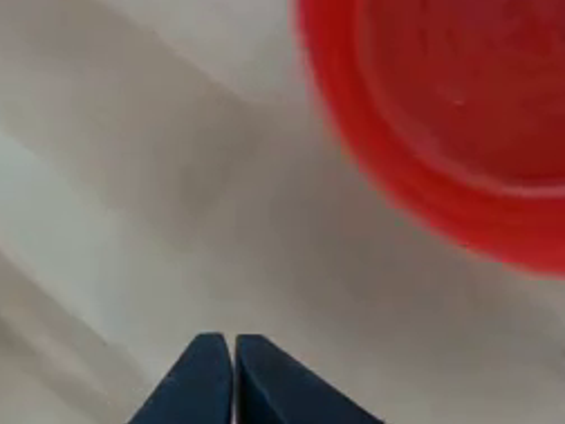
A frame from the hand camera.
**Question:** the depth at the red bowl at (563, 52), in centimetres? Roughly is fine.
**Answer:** 19 cm

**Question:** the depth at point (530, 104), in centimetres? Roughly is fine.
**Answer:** 19 cm

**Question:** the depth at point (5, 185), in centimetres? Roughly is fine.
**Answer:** 20 cm

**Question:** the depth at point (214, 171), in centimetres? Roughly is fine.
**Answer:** 20 cm

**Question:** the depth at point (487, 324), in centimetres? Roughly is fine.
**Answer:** 19 cm

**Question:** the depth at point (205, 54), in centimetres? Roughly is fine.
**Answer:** 19 cm

